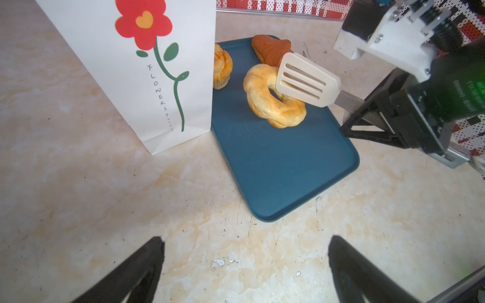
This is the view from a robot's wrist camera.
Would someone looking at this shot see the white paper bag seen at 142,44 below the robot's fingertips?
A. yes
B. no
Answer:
B
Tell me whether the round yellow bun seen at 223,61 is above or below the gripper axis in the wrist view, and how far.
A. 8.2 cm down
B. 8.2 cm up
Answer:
B
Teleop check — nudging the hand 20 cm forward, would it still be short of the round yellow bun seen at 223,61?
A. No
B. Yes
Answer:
B
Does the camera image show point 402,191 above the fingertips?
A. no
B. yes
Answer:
B
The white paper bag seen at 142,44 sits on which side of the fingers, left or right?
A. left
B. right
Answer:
A
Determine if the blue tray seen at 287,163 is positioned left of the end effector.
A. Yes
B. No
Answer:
B
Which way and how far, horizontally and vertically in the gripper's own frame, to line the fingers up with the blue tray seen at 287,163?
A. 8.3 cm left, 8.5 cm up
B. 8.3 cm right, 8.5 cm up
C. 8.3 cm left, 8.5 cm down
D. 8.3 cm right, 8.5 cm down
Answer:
D
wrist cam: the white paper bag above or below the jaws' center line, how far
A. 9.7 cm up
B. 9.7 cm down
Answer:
A
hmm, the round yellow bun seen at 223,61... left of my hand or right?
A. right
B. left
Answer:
B
